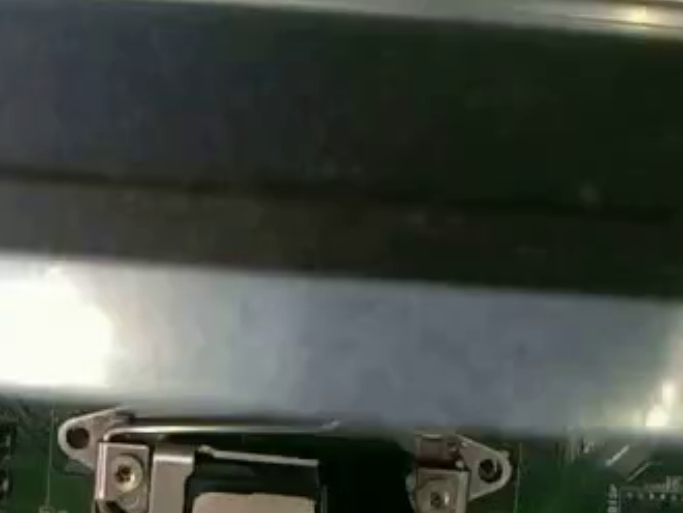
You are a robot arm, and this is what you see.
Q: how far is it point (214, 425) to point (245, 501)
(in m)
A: Approximately 0.018 metres
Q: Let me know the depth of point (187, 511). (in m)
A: Approximately 0.187 metres
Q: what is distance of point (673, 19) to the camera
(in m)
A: Approximately 0.204 metres
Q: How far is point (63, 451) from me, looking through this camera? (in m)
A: Approximately 0.190 metres
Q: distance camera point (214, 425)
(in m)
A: Approximately 0.187 metres
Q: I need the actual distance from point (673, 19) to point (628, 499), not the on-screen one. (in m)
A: Approximately 0.116 metres
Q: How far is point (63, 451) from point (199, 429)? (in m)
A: Approximately 0.034 metres
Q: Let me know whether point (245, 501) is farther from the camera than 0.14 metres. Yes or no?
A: Yes
